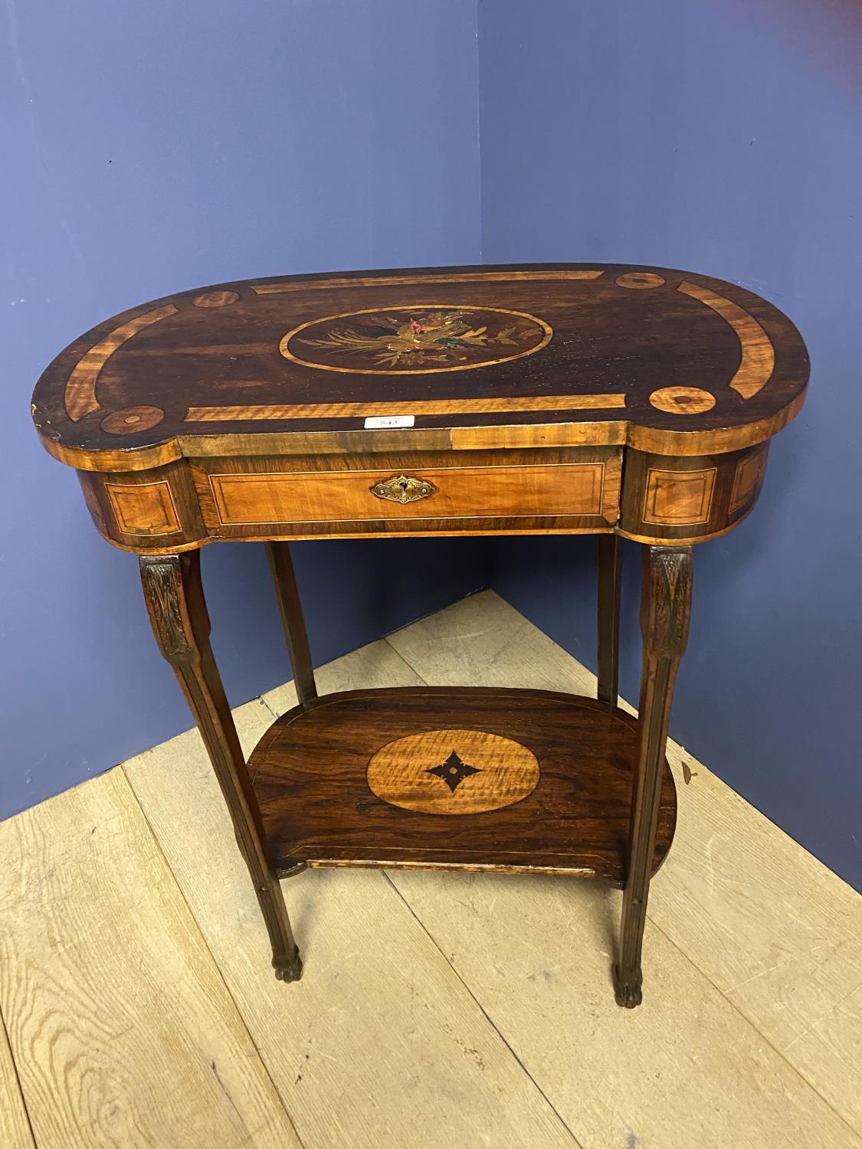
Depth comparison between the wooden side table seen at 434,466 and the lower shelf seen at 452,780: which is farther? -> the lower shelf
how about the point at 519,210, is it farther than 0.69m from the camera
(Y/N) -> Y
